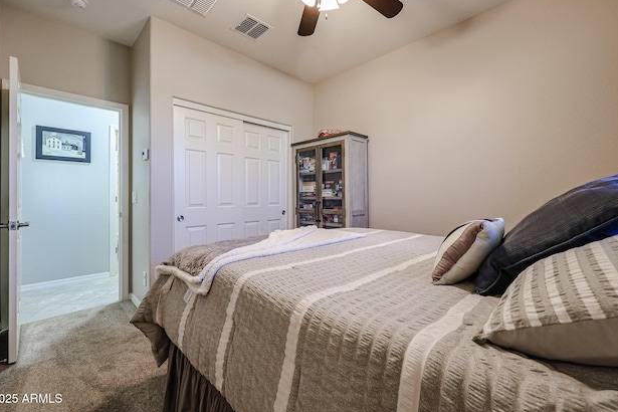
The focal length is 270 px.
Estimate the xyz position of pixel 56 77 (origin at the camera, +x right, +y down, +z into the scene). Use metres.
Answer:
(-2.31, -1.17, 2.49)

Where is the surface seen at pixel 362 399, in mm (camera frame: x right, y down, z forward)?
(112, 407, 573)

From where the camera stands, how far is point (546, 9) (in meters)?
2.12

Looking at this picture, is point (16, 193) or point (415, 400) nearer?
point (415, 400)

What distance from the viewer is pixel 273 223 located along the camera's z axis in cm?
352

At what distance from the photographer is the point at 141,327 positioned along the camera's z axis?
140 centimetres

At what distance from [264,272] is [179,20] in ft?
8.93

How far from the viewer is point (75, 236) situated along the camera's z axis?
11.6 ft

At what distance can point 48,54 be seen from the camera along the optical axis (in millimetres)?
2459

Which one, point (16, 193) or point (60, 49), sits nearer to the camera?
point (16, 193)

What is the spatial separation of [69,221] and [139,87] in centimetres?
208

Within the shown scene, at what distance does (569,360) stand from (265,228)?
3132 mm

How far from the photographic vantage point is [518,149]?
7.44 ft

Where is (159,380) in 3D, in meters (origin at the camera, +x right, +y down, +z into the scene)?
(-0.90, 1.05, 1.64)

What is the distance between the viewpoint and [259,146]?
11.2 ft

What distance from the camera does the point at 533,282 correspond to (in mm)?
594

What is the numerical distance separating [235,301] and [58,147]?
392 centimetres

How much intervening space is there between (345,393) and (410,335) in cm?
20

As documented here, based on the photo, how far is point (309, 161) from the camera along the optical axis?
3553mm

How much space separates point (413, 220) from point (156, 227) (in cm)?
256

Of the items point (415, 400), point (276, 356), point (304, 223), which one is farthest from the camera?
point (304, 223)

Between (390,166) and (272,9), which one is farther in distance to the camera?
(390,166)

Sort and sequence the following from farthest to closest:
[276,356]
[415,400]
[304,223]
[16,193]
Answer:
[304,223], [16,193], [276,356], [415,400]
